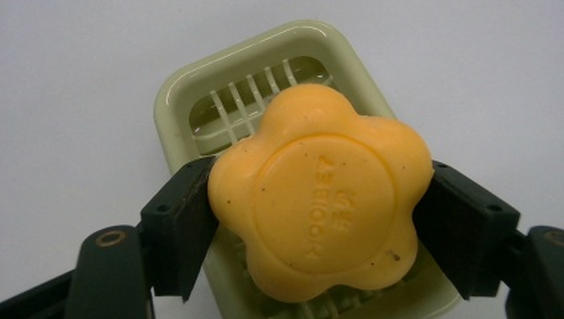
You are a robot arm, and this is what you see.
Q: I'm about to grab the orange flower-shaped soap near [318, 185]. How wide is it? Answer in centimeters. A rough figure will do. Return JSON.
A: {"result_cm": 6}
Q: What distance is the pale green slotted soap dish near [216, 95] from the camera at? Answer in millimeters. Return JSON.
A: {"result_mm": 128}
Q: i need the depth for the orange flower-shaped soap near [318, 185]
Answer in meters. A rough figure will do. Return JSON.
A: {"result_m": 0.07}
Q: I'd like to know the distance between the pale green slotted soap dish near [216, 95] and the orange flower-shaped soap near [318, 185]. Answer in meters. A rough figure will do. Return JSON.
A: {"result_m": 0.08}
